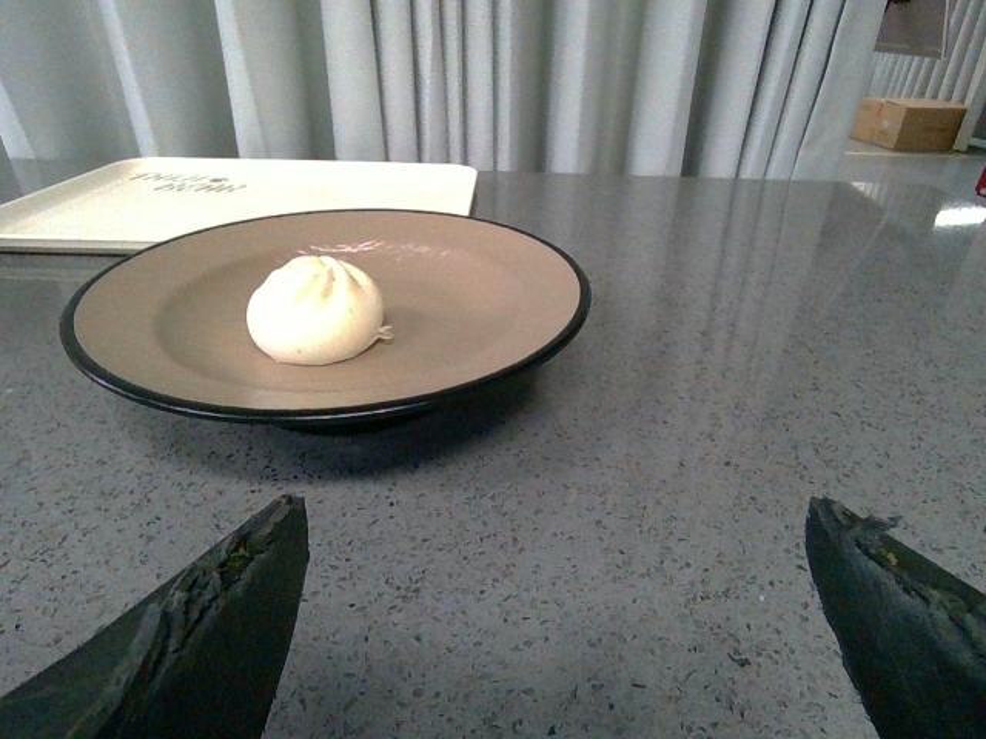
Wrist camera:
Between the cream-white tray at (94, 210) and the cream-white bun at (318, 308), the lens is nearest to the cream-white bun.
